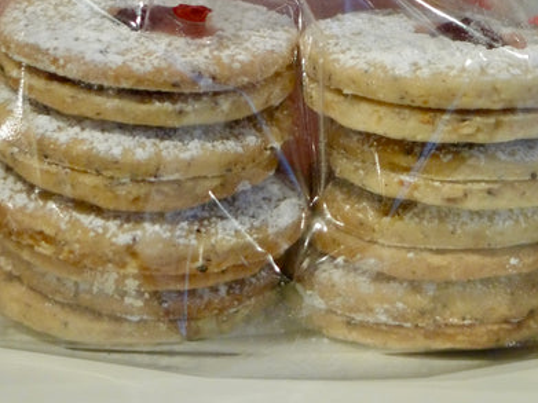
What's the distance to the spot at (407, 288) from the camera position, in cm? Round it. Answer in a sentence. In this image, the depth of the spot at (407, 288) is roughly 28 cm.
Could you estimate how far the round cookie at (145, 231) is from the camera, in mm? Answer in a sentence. Looking through the camera, the round cookie at (145, 231) is about 276 mm away.
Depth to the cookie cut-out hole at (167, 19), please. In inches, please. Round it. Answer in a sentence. The depth of the cookie cut-out hole at (167, 19) is 12 in.
